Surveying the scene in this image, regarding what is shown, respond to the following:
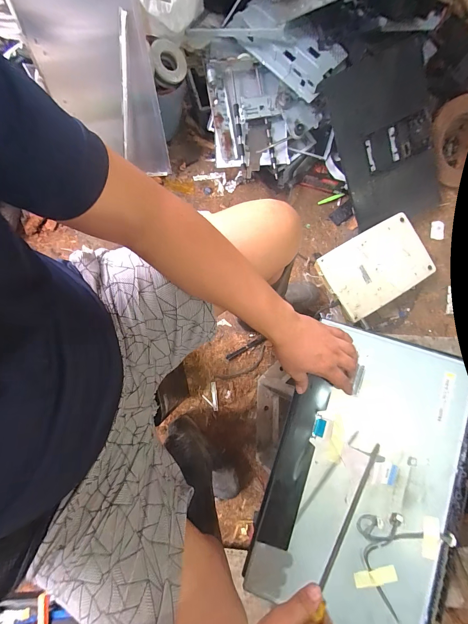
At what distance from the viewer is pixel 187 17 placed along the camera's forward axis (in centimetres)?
74.7

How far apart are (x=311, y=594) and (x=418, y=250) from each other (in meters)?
0.839

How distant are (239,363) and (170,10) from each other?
37.25 inches

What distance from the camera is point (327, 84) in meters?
0.733

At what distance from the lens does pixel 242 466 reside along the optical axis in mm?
749

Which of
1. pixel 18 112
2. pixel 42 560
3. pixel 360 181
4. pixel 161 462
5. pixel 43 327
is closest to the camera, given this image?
pixel 18 112

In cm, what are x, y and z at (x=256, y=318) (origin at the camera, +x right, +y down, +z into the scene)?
(2.9, 0.8, 34.9)

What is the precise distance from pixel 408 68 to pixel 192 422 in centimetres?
106.6

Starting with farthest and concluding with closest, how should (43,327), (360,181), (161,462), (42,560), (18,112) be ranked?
1. (360,181)
2. (161,462)
3. (42,560)
4. (43,327)
5. (18,112)

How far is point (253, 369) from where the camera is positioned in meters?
0.820

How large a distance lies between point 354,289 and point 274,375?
0.336 metres

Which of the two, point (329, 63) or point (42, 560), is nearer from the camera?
point (42, 560)

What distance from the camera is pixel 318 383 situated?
447 mm

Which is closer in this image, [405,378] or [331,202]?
[405,378]

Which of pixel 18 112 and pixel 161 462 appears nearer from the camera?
pixel 18 112

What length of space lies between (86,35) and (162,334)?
1016 mm

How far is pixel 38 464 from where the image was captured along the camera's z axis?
0.782 feet

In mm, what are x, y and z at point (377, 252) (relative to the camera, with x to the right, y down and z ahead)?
(416, -173, 807)

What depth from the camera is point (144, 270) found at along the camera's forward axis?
367mm

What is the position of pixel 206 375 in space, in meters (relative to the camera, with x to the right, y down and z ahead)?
(-0.082, 0.185, 0.816)

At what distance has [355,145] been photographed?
2.625ft

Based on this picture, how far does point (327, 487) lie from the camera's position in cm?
42.7

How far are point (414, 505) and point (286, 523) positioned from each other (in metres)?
0.192
